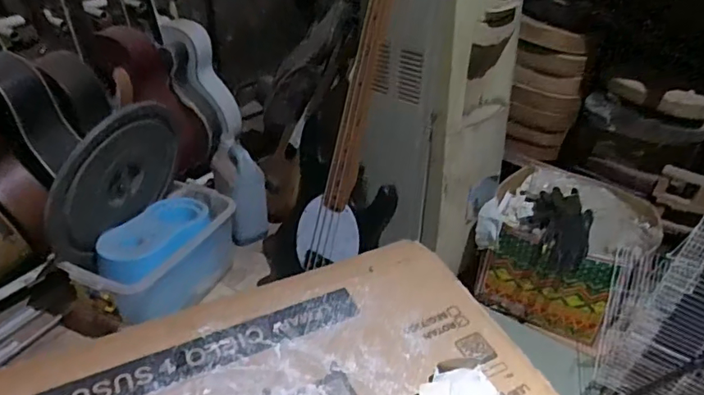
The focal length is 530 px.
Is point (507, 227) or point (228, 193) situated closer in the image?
point (507, 227)

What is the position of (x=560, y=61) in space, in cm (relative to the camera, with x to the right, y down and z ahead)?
(62.3, -40.7, 159.8)

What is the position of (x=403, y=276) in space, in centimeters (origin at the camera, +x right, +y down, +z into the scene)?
(9.0, 13.8, 93.2)

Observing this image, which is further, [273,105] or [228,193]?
[273,105]

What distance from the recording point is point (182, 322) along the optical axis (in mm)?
848

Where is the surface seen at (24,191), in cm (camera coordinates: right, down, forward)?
(-83.2, -1.6, 135.5)

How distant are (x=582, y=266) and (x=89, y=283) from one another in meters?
1.163

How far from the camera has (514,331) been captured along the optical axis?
145.3 cm

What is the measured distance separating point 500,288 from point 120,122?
1.031 metres

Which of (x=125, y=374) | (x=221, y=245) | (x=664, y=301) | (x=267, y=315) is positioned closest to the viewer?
(x=125, y=374)

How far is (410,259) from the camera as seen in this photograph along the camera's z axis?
3.166 ft

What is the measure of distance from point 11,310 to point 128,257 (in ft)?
1.361

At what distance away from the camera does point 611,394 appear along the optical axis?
1249 millimetres

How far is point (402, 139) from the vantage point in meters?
1.342

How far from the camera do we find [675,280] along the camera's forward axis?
108.0 centimetres

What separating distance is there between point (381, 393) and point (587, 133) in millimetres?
1116

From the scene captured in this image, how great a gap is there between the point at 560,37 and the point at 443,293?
1023mm

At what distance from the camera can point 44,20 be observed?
141.5cm

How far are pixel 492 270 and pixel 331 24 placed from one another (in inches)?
38.62

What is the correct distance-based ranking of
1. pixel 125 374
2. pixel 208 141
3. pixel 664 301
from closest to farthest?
pixel 125 374 < pixel 664 301 < pixel 208 141

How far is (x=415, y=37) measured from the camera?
121.6cm

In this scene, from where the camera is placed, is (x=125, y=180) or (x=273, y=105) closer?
(x=125, y=180)

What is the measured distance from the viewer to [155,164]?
4.548 feet
